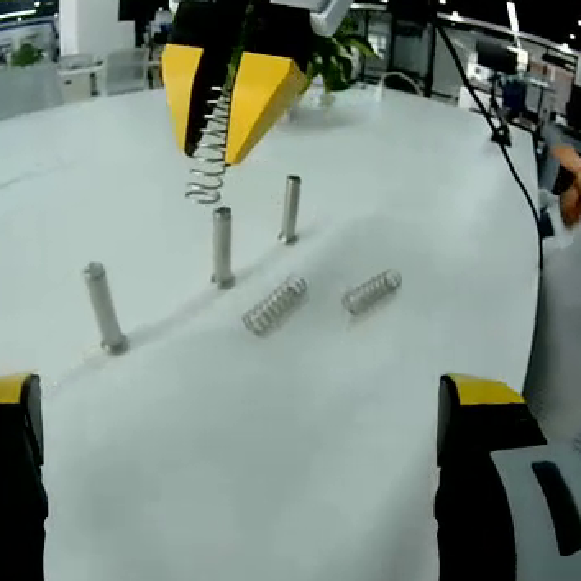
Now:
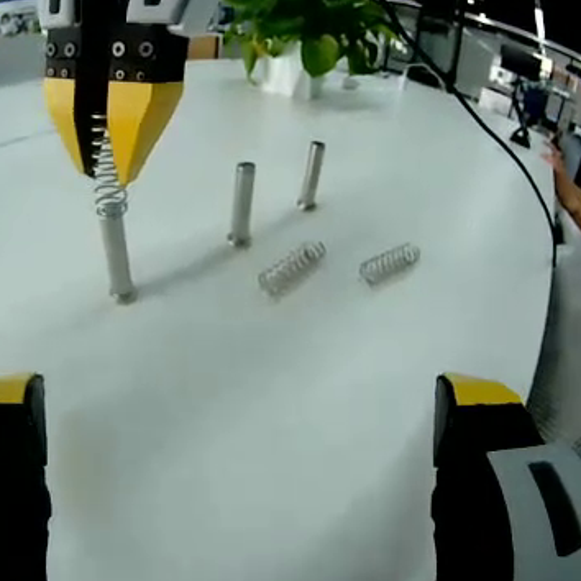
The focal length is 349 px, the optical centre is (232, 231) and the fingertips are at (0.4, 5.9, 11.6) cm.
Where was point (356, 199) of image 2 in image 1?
[337, 226]
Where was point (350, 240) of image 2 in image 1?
[332, 271]
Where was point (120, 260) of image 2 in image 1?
[107, 311]
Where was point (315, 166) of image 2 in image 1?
[293, 200]
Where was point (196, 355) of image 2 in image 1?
[186, 400]
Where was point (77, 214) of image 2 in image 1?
[67, 265]
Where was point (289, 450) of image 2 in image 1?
[283, 482]
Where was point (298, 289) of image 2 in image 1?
[282, 326]
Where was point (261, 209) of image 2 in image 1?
[242, 248]
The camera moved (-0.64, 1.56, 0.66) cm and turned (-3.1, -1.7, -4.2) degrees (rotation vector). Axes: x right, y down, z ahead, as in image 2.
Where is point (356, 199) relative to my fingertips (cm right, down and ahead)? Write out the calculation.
Same point in image 1: (337, 226)
Lens distortion: too large to triangulate
Depth by eye ≈ 31.8 cm
Right of the camera ≈ 12.0 cm
Down from the camera ≈ -3.1 cm
From the fingertips = (right, down, depth) − fingertips = (12.0, -3.1, 31.8) − (0.4, 5.9, 11.6) = (11.6, -9.0, 20.2) cm
Between the fingers? no
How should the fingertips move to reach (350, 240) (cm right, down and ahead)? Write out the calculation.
Same point in image 1: (332, 271)
Lens distortion: small
Corrected for the turn = (332, 271) rotated by (3.1, 1.7, 4.2) degrees = (340, 260)
Shift in y = 260 − 240 = 20 px
Pixels from centre = 260 − 231 = 29 px
Depth = (focal length × move down − pixels from centre × move ahead) ÷ shift = (349 × 1.56 − 29 × 0.66) ÷ 20 = (544.44 − 19.14) ÷ 20 = 525.3 ÷ 20 = 26.3 cm
Right of the camera ≈ 9.3 cm
Down from the camera ≈ 0.7 cm
From the fingertips = (right, down, depth) − fingertips = (9.3, 0.7, 26.3) − (0.4, 5.9, 11.6) = (8.9, -5.2, 14.7) cm
Between the fingers? no
